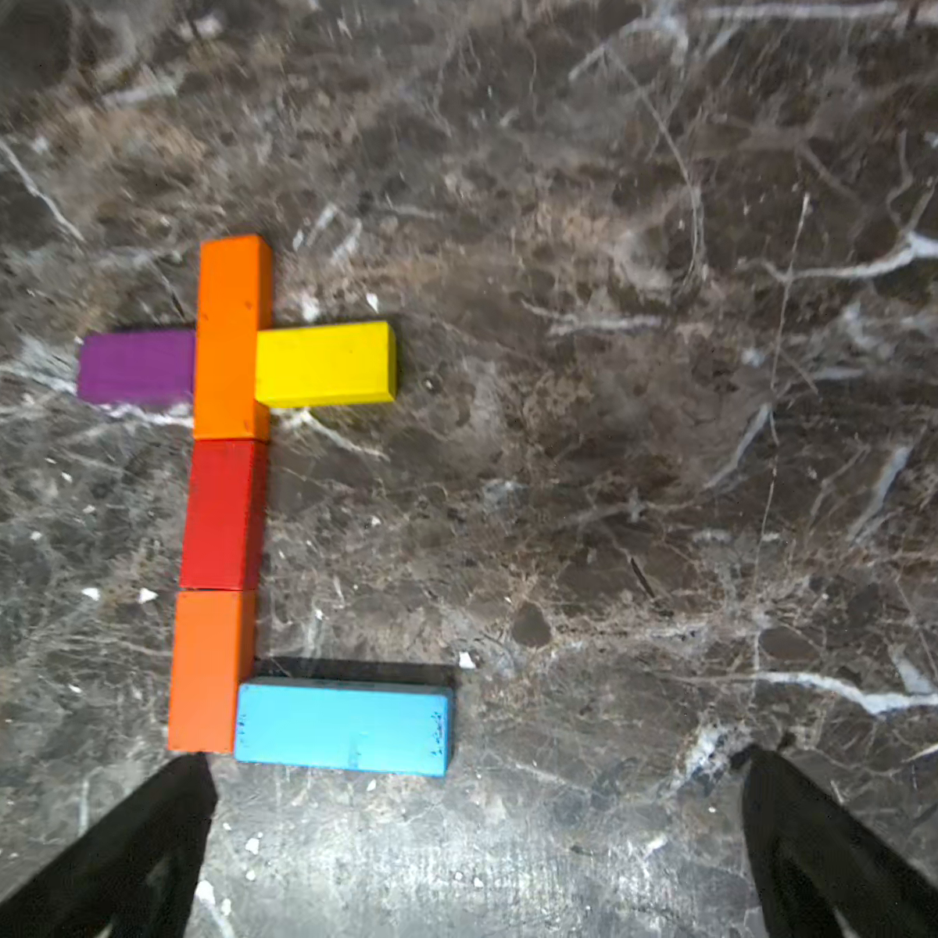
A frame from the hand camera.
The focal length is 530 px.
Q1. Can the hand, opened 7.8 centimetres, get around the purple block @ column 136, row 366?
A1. Yep

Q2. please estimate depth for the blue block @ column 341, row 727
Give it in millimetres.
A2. 208 millimetres.

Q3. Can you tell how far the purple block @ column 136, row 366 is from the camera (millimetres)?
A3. 241 millimetres, roughly.

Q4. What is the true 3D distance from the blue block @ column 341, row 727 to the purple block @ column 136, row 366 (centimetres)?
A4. Just about 17.6 centimetres.

